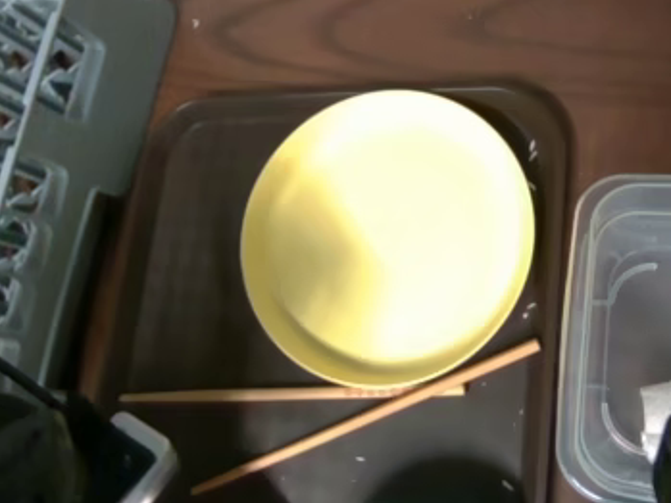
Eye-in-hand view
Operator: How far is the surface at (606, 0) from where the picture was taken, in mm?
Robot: Its depth is about 376mm.
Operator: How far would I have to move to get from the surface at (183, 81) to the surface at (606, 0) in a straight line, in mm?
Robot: I'd say 308mm.
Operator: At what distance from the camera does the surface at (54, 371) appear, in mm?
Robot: Its depth is about 449mm.
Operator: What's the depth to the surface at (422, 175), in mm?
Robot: About 394mm.
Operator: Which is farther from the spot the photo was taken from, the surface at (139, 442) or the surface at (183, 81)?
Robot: the surface at (183, 81)
